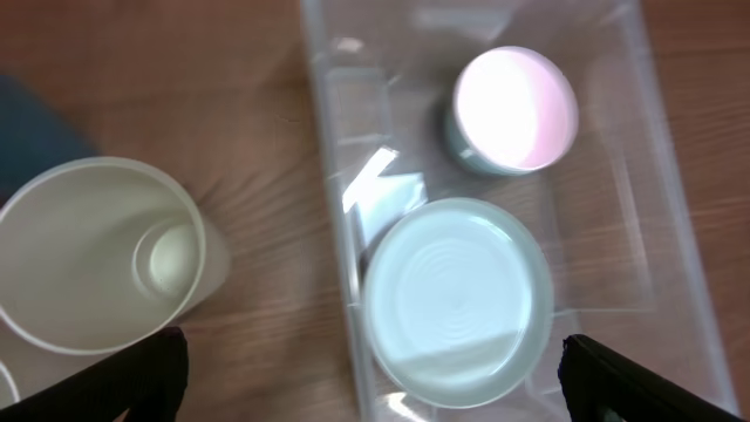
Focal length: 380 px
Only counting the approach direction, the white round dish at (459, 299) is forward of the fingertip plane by 22.4 cm.
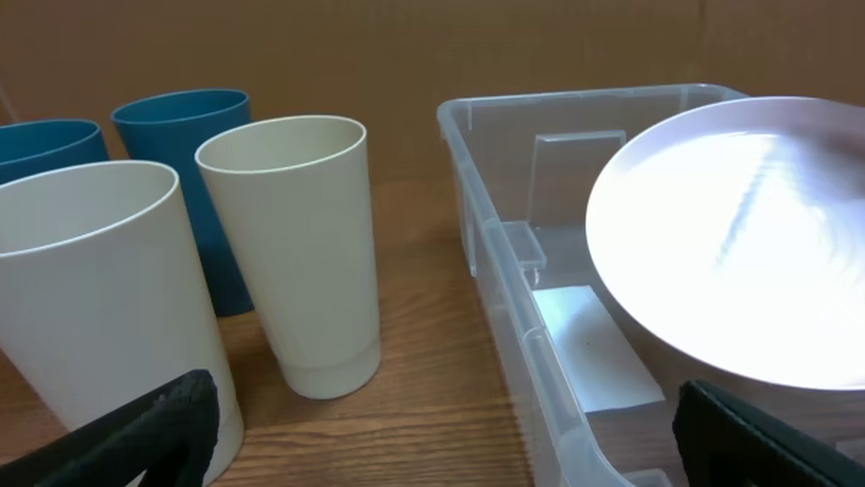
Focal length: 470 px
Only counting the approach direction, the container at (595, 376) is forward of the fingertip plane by 15.4 cm.
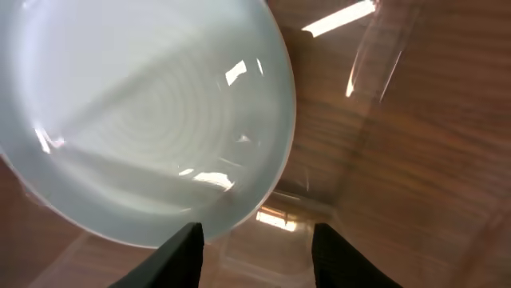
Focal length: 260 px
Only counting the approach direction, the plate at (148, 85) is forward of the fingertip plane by 8.1 cm.
